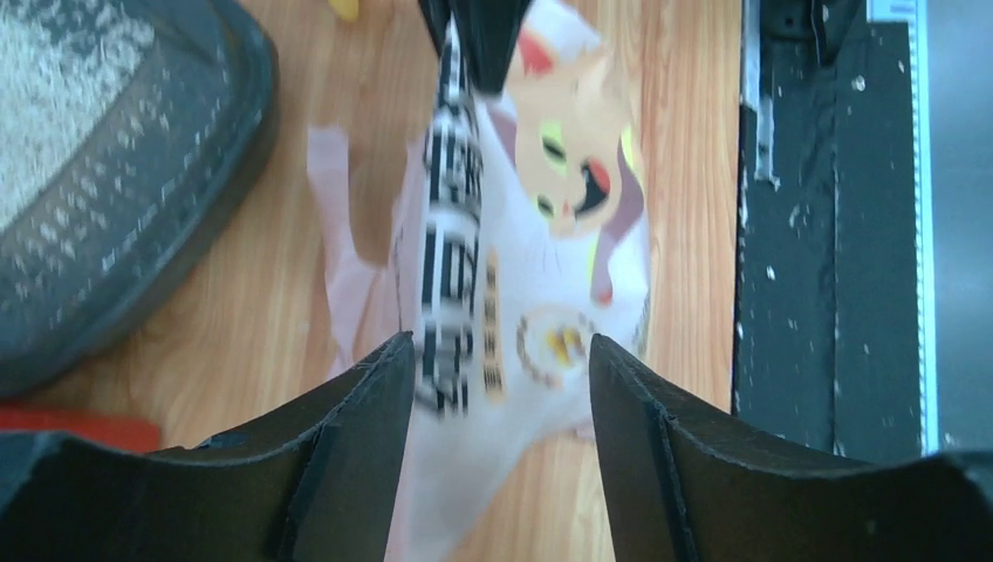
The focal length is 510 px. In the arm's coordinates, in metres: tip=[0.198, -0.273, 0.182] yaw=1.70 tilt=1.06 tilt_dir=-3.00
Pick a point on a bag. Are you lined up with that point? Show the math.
Bag: at (512, 275)
Where the gripper would land if it went straight down: (502, 350)
Error right in the image: about 0.003 m
Error up in the image: about 0.028 m
Image right, in the arm's axes = (cos(yaw), sin(yaw)) = (cos(1.70), sin(1.70)) = (-0.129, 0.992)
Image up, in the arm's axes = (-sin(yaw), cos(yaw)) = (-0.992, -0.129)
Move = error right * image right + error up * image up = 0.003 * (-0.129, 0.992) + 0.028 * (-0.992, -0.129) = (-0.028, -0.001) m
Goal = tip + move = (0.198, -0.273) + (-0.028, -0.001) = (0.170, -0.274) m
Length of the move = sqrt((-0.028)^2 + (-0.001)^2) = 0.028 m
Lined up (within 0.02 m)? 0.028 >= 0.02, so no
